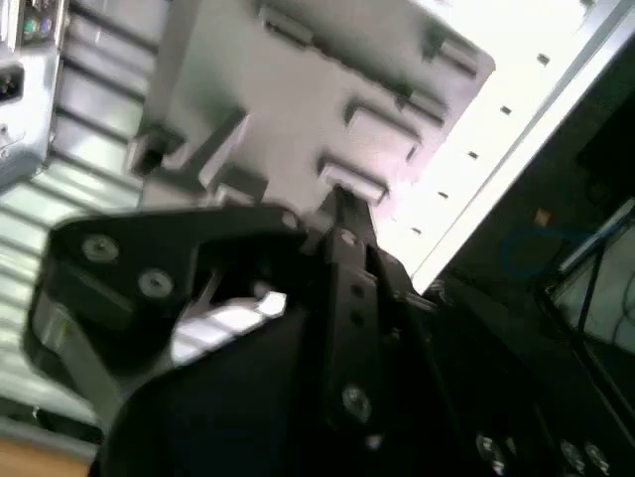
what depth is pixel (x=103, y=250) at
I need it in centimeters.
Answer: 7.6 cm.
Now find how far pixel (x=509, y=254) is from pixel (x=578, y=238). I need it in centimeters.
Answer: 20.5 cm.
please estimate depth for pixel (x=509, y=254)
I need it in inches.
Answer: 49.1 in.
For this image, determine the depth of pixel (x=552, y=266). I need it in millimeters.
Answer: 1259 mm.
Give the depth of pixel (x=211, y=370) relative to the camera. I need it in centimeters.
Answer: 6.7 cm.
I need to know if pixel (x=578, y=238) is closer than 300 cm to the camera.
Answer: Yes.
